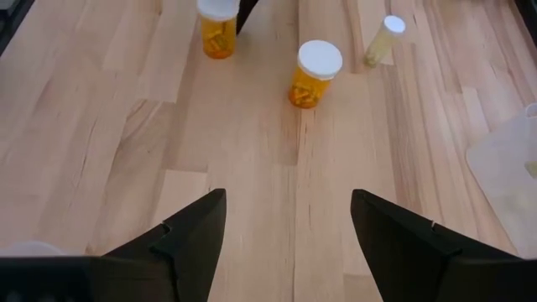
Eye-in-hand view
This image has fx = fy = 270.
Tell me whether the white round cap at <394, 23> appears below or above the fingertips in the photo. above
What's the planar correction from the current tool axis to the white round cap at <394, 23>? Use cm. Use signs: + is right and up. [13.8, 8.7]
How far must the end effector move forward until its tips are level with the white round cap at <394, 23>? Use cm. 25.3
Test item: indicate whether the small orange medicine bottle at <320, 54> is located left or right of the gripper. right
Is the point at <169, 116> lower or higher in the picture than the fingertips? higher
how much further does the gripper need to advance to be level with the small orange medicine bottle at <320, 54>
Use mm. 196
